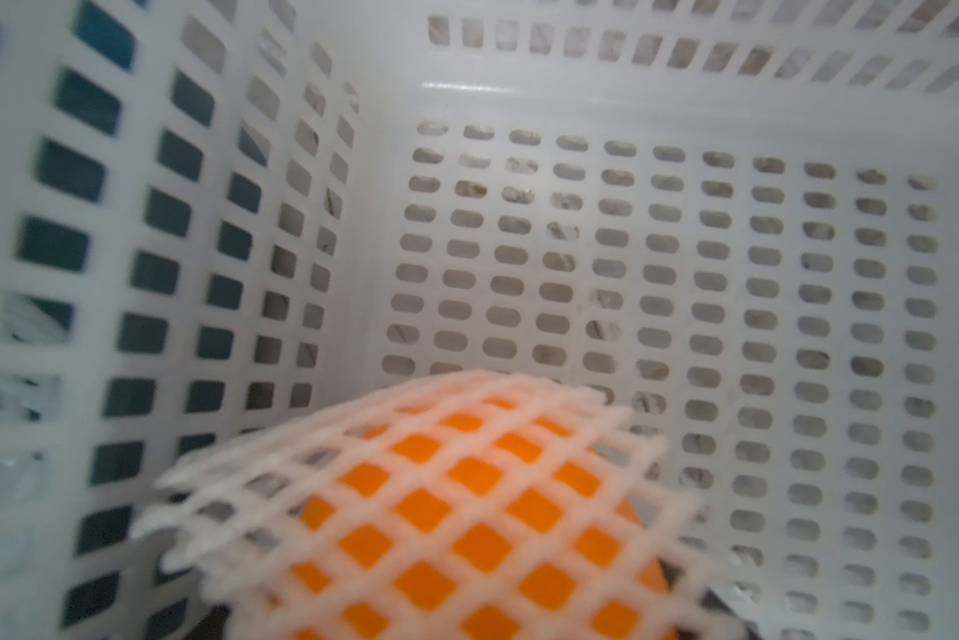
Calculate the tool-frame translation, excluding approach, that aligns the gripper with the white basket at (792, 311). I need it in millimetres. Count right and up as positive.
(99, 42)
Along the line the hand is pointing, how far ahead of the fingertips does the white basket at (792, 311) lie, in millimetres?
46
